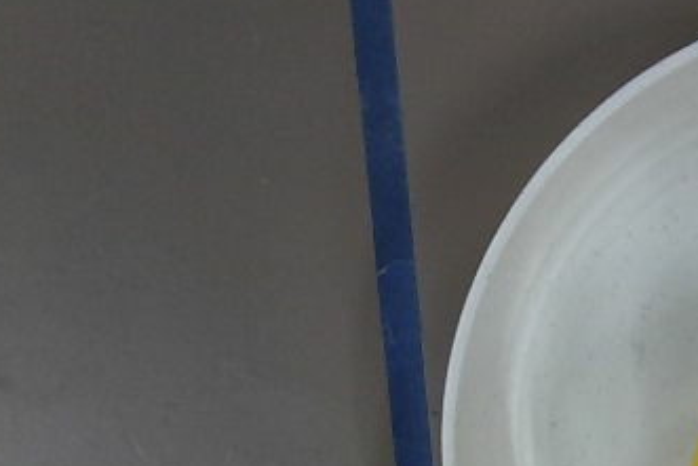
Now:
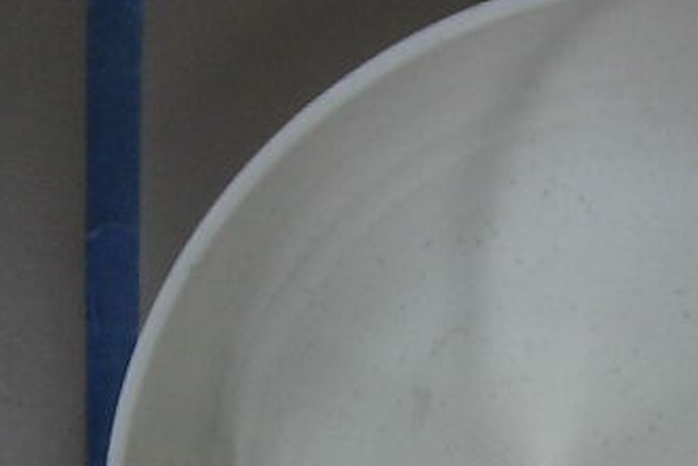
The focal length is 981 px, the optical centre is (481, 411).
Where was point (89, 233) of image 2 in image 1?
[378, 272]
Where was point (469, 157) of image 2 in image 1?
[652, 167]
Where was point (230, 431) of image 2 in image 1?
[507, 397]
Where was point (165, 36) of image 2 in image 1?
[418, 121]
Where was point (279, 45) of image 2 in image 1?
[500, 113]
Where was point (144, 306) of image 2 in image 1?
[423, 319]
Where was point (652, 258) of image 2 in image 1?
out of view
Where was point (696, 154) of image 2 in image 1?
out of view
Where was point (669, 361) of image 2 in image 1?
out of view
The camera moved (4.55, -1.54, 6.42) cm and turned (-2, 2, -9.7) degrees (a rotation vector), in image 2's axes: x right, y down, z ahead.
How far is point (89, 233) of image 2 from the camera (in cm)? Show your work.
Match in image 1: (378, 272)
Lens distortion: small
Corrected for the turn = (378, 272) rotated by (2, -2, 9.7) degrees = (371, 218)
Shift in x = 371 - 89 = 282 px
Pixels from centre = 371 - 481 = -110 px
Depth = (focal length × move right - pixels from centre × move ahead) / shift = (981 × 4.55 - (-110) × 6.42) / 282 = (4463.55 - (-706.2)) / 282 = 5169.75 / 282 = 18.3 cm
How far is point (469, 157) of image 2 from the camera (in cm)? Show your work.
Match in image 1: (652, 167)
Lens distortion: small
Corrected for the turn = (652, 167) rotated by (2, -2, 9.7) degrees = (660, 162)
Shift in x = 660 - 469 = 191 px
Pixels from centre = 660 - 481 = 179 px
Depth = (focal length × move right - pixels from centre × move ahead) / shift = (981 × 4.55 - 179 × 6.42) / 191 = (4463.55 - 1149.18) / 191 = 3314.37 / 191 = 17.4 cm
